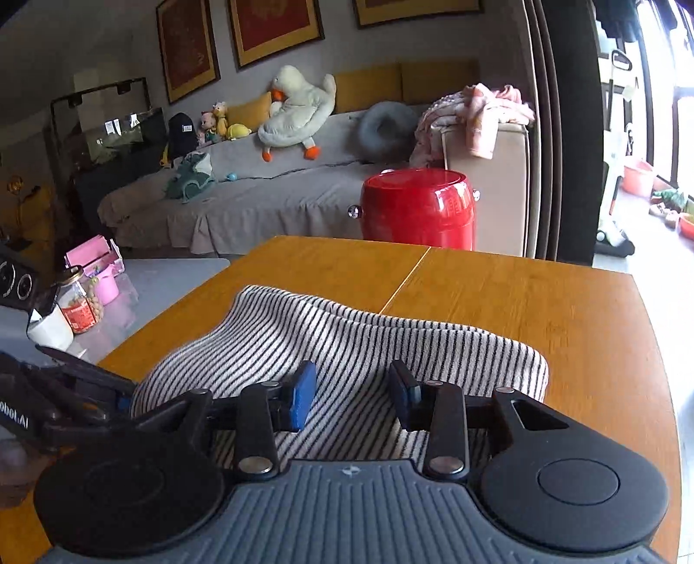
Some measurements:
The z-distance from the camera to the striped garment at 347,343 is 0.159 metres.
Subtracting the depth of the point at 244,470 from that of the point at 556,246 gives 0.907 metres.
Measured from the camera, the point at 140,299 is 0.694 metres away.
